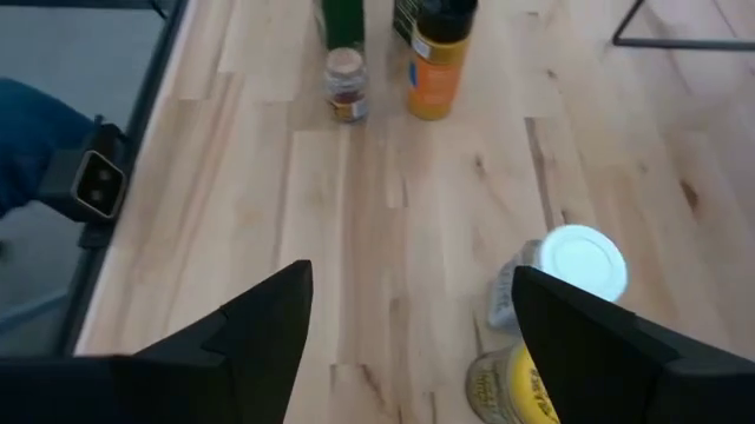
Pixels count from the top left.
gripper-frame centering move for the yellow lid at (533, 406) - 0.06 m right and 0.08 m down.
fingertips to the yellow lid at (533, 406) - 0.11 m.
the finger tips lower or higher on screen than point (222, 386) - Higher.
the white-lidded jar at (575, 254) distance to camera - 0.20 m.
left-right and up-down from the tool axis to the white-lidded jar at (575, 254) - 0.09 m right and 0.03 m down.
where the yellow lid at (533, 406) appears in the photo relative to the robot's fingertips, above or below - Below.
